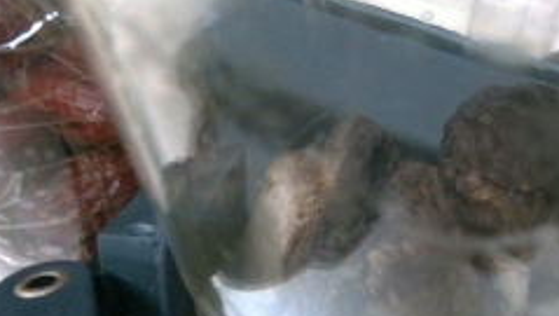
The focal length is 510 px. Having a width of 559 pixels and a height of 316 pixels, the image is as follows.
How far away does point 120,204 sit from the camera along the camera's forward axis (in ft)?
0.34

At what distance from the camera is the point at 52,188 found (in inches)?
4.35

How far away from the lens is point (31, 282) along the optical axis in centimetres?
6.9

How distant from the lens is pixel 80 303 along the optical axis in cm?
6.5

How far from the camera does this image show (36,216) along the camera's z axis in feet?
0.37

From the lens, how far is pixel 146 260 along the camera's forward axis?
0.07 metres

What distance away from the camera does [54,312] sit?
63 millimetres

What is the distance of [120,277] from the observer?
74 millimetres

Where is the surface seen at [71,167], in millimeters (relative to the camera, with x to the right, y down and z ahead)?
(-42, 2, 112)

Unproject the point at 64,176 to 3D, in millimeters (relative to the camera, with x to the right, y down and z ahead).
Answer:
(-43, 4, 111)

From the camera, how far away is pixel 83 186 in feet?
0.38

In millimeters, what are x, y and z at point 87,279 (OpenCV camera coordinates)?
(-24, 15, 69)
